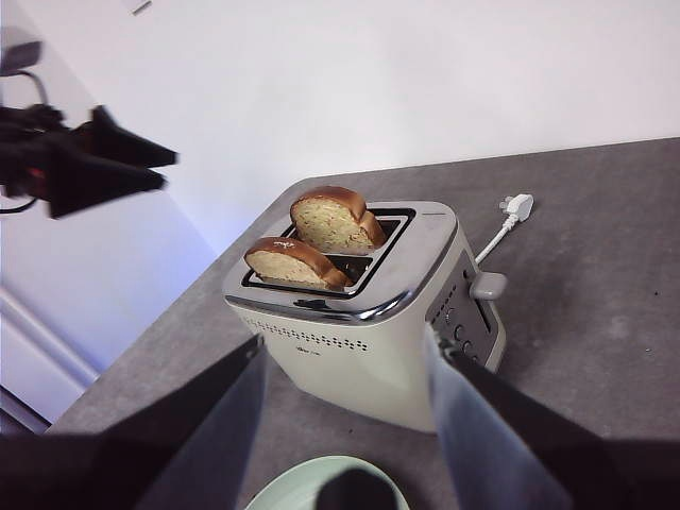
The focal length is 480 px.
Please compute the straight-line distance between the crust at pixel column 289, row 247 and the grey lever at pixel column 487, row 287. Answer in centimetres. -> 17.6 centimetres.
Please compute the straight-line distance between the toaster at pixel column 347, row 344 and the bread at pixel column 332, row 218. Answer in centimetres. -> 13.3 centimetres.
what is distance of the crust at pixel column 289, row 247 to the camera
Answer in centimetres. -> 42.3 centimetres.
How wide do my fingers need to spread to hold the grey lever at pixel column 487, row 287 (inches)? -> 1.0 inches.
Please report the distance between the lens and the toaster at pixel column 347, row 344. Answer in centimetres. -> 40.5 centimetres.
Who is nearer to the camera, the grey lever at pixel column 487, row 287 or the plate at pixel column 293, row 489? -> The grey lever.
